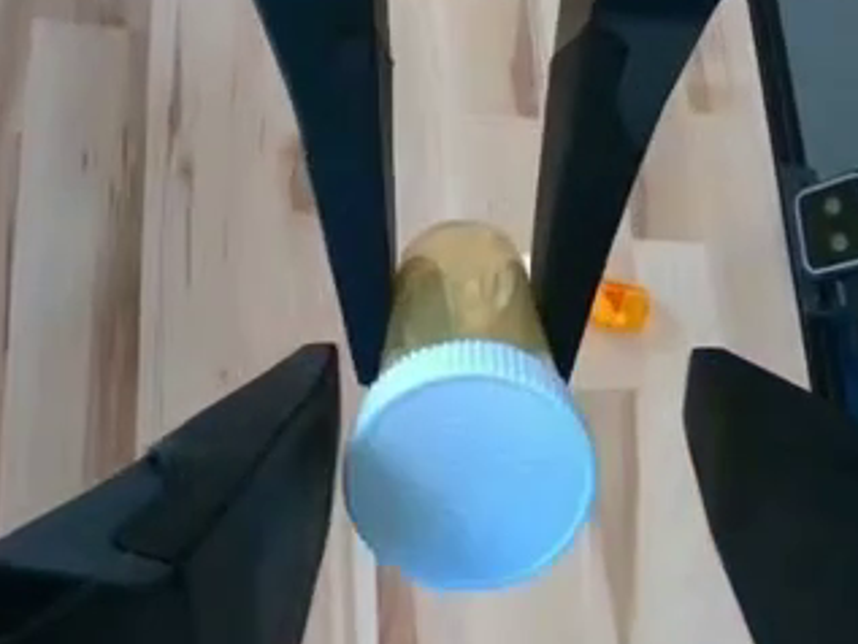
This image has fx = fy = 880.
How wide is the white cap @ (472, 447), so I know how far to open the claw? Give it in cm. Format: JSON Answer: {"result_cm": 2.6}
From the camera, how far is the white cap @ (472, 447)? Give it in cm. Format: JSON Answer: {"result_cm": 9.1}
